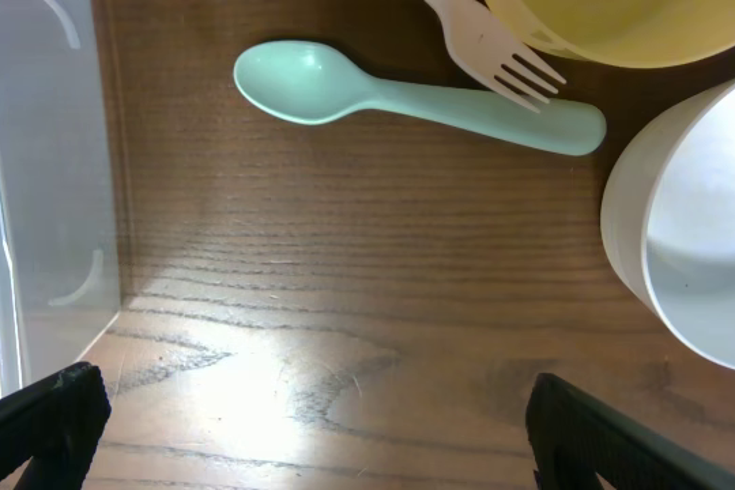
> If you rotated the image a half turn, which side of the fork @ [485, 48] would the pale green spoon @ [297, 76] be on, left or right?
right
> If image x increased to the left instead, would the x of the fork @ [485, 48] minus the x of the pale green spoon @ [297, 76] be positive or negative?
negative
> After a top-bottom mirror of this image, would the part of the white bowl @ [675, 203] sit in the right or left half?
right
